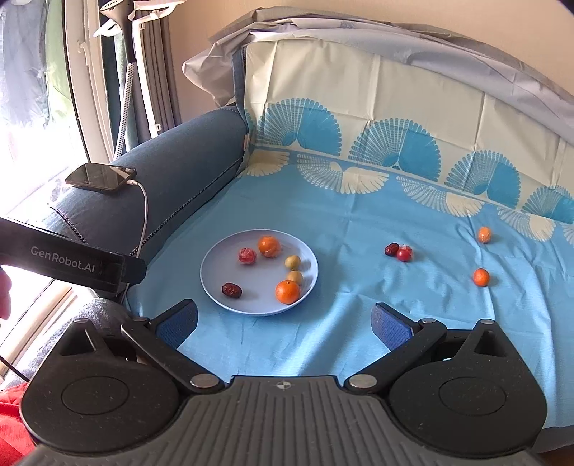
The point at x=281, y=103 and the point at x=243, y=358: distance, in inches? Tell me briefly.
Best guess: 27.3 in.

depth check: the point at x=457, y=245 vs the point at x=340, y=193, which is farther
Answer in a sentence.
The point at x=340, y=193 is the farther one.

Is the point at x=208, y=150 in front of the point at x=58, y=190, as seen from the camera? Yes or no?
Yes.

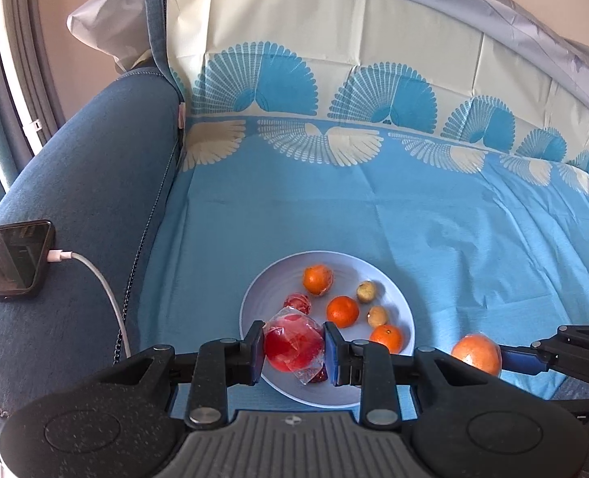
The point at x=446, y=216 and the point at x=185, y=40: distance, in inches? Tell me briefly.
Best guess: 24.3 in.

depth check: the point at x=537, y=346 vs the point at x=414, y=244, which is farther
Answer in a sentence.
The point at x=414, y=244 is the farther one.

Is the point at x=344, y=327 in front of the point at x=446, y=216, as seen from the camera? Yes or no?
Yes.

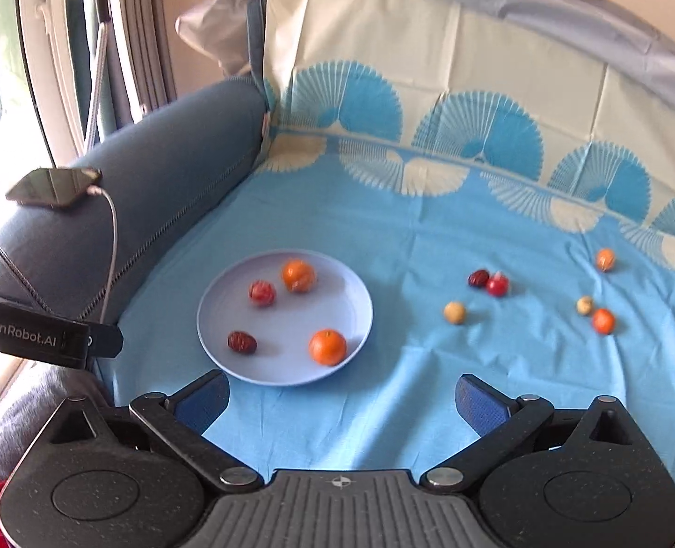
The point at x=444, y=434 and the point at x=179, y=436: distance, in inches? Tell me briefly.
Best guess: 11.8 in.

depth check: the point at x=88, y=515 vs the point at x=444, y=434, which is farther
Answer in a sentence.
The point at x=444, y=434 is the farther one.

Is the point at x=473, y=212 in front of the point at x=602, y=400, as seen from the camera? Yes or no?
No.

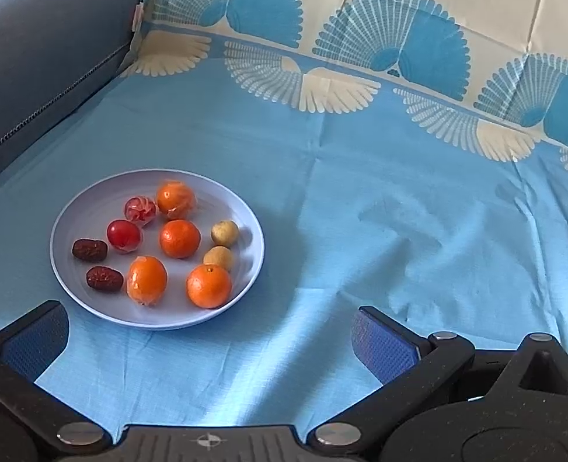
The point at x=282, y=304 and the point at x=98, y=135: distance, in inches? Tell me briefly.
Best guess: 12.7 in.

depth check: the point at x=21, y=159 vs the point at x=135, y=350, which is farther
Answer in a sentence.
The point at x=21, y=159 is the farther one.

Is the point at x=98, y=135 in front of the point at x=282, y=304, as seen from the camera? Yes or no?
No.

